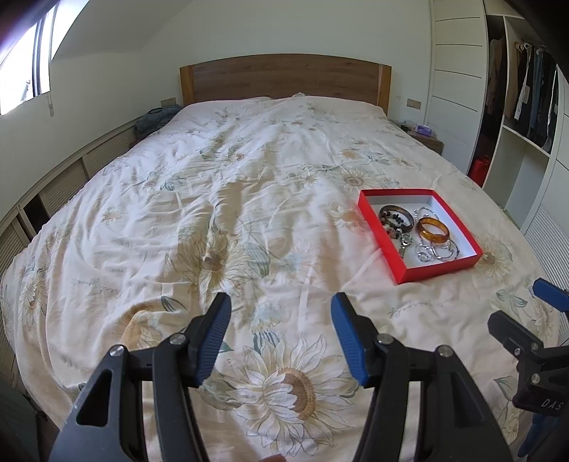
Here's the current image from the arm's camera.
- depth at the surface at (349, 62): 4 ft
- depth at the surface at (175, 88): 5 ft
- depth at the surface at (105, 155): 4 ft
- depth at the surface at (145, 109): 5 ft
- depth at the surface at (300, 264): 1 ft
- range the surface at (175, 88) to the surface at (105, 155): 3 ft
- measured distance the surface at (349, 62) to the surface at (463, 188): 5 ft
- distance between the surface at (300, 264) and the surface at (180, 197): 1 ft
